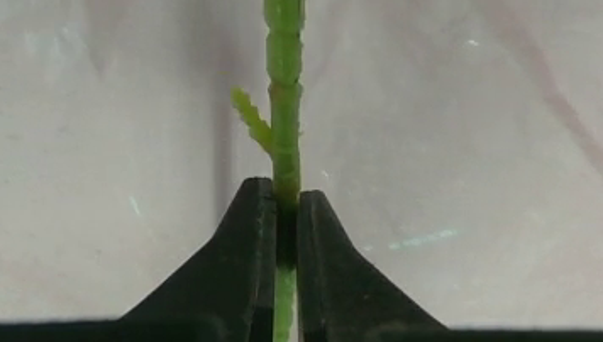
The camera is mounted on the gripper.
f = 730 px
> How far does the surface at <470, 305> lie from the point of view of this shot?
Depth: 22.1 cm.
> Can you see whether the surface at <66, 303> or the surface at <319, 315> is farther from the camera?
The surface at <66, 303> is further away.
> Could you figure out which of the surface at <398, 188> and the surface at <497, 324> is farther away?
The surface at <497, 324>, it's more distant.
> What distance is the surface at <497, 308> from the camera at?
The surface at <497, 308> sits about 22.3 cm away.
